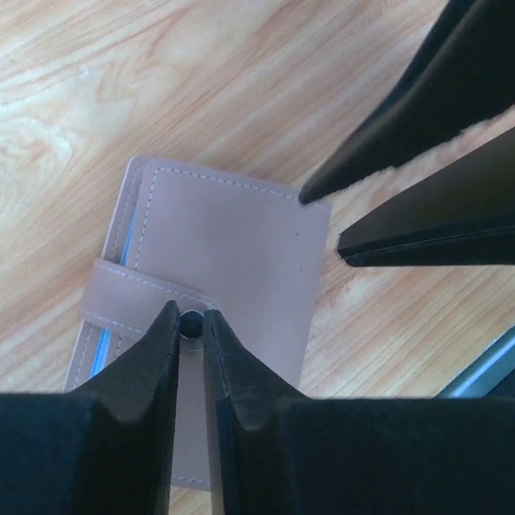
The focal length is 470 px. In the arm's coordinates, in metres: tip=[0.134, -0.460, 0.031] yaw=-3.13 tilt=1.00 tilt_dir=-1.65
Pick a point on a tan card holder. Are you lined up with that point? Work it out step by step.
Tan card holder: at (217, 240)
Where the gripper would land, going straight down: (186, 319)
Offset right in the picture ≈ 0.010 m
Offset up in the picture ≈ 0.031 m
Picture right, in the arm's axes = (cos(yaw), sin(yaw)) = (cos(-3.13), sin(-3.13)) = (-1.000, -0.012)
Picture up, in the arm's axes = (-sin(yaw), cos(yaw)) = (0.012, -1.000)
Move = offset right * picture right + offset up * picture up = 0.010 * (-1.000, -0.012) + 0.031 * (0.012, -1.000) = (-0.010, -0.031) m
Target = tip + move = (0.134, -0.460) + (-0.010, -0.031) = (0.124, -0.491) m
Distance to move = sqrt((-0.010)^2 + (-0.031)^2) = 0.033 m
Lined up (within 0.02 m)? 0.033 >= 0.02, so no
